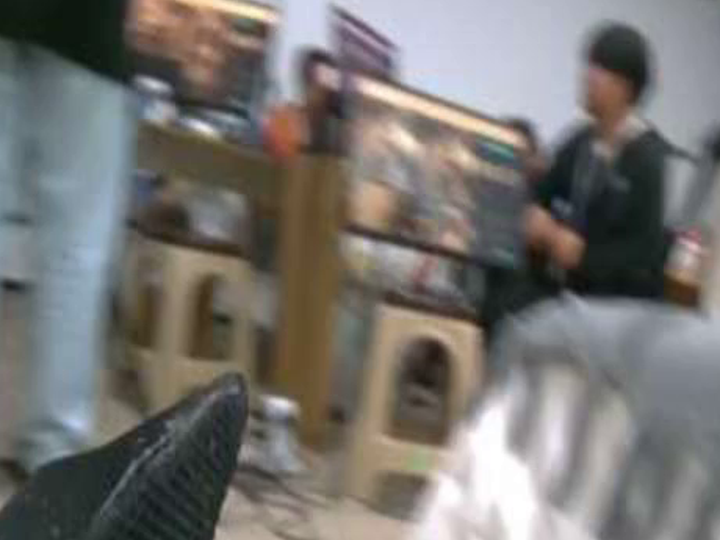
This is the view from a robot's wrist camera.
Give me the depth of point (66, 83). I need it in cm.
Looks like 140.9cm.
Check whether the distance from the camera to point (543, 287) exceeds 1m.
yes
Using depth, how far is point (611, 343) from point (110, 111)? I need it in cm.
Straight line: 113.6cm.
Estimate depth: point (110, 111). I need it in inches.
57.0in, roughly.
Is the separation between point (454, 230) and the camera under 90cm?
no
